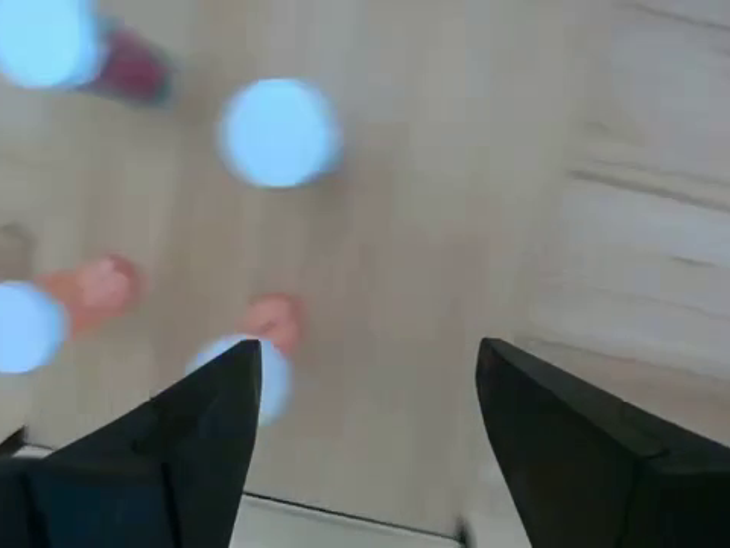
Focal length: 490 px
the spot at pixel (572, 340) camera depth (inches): 9.7
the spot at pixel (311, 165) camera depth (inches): 4.9
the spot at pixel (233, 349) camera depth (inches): 3.8
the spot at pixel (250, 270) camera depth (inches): 7.8
